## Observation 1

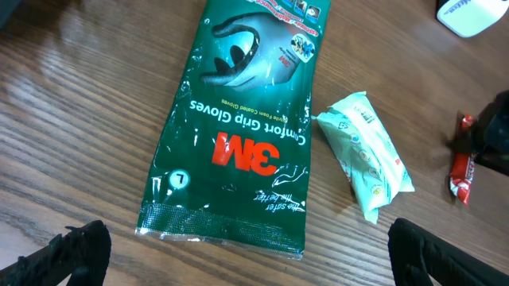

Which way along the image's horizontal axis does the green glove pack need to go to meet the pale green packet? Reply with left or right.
right
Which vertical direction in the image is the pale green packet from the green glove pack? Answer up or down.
up
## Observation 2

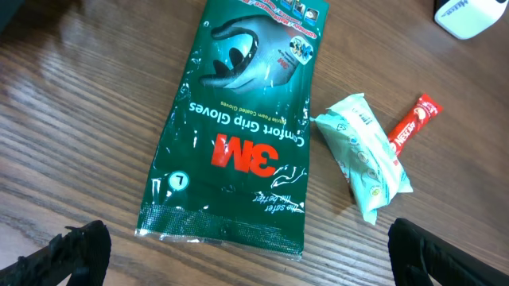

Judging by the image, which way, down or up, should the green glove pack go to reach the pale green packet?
up
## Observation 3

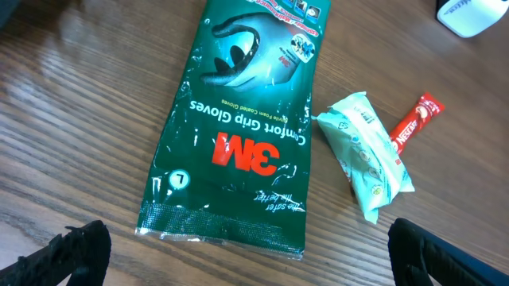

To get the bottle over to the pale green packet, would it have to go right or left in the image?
left
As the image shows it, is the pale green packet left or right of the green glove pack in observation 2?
right
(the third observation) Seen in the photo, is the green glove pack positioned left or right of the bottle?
left
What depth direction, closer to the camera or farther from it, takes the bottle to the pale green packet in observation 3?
closer
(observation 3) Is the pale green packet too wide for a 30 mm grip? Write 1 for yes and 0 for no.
1
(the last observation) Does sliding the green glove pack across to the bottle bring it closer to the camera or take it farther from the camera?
farther
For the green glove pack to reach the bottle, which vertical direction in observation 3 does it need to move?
up
